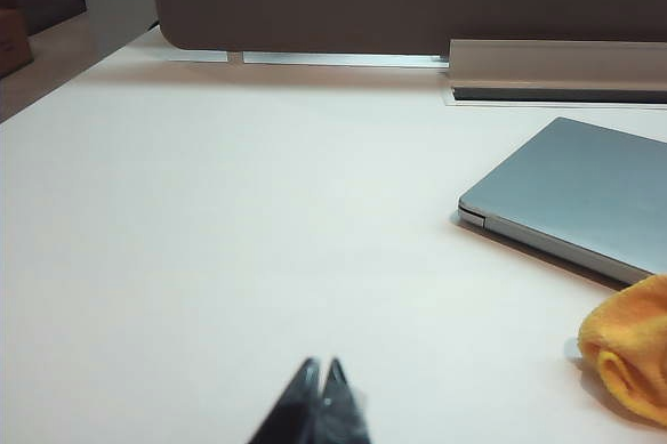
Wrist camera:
If this photo were rotated 180 degrees, which would then sit nearer the top edge, the yellow rag at pixel x=656, y=340 or the laptop at pixel x=631, y=207?
the yellow rag
Measuring the yellow rag at pixel x=656, y=340's sideways offset from the gripper along the camera's right-to-left axis, is it positive or negative?
negative
If both were identical tools, which would look larger to this wrist camera, the yellow rag at pixel x=656, y=340 or the laptop at pixel x=631, y=207?
the yellow rag
